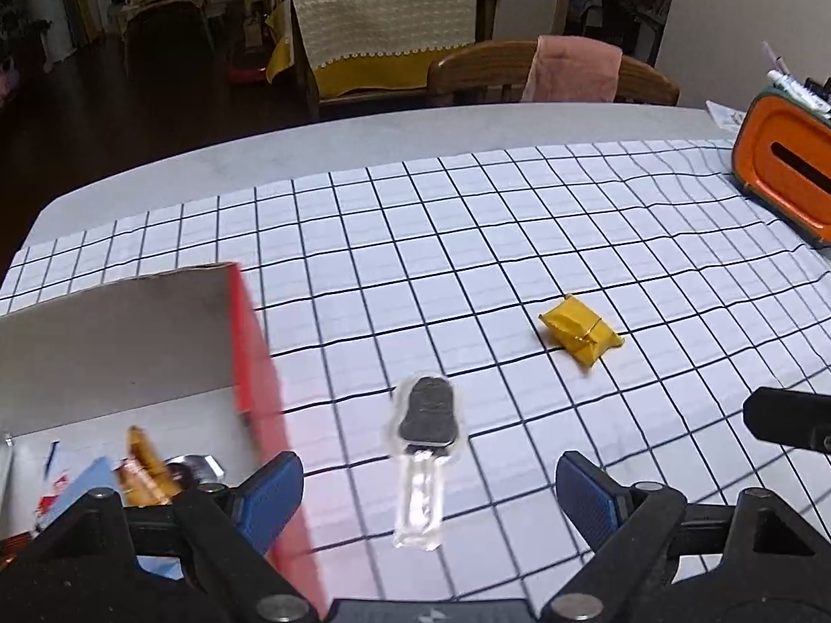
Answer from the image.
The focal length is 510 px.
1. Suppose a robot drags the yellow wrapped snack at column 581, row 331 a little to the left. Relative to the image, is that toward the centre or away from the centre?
toward the centre
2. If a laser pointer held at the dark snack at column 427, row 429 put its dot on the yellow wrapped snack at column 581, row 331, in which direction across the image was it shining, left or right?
right
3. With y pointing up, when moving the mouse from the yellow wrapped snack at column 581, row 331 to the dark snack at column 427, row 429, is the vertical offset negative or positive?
negative
